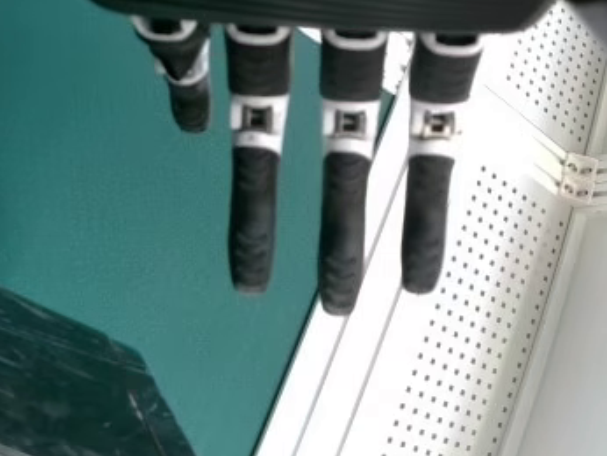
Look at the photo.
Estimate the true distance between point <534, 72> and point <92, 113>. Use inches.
18.6
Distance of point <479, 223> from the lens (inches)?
27.7
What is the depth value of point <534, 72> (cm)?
73.7
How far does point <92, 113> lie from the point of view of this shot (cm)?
57.1
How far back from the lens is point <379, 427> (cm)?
66.2
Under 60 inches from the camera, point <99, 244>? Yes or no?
yes
